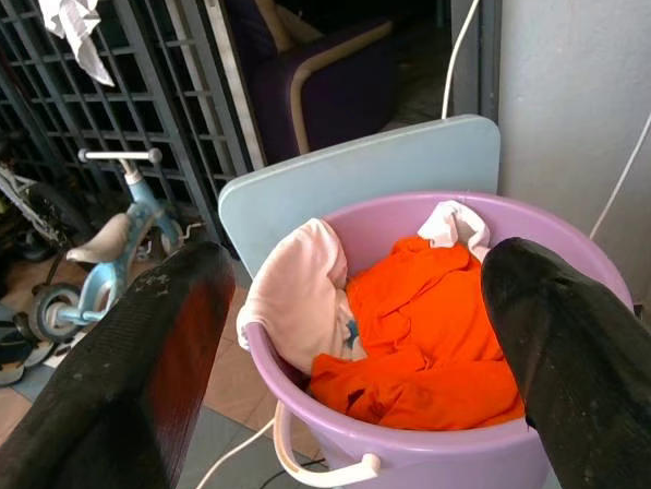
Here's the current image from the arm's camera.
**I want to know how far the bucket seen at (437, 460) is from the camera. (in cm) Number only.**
27.7

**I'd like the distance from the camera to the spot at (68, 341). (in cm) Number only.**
132.4

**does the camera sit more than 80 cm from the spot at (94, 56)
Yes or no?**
yes

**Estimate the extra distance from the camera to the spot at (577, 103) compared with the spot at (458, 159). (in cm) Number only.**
25.8

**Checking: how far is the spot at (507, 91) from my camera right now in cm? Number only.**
88.9

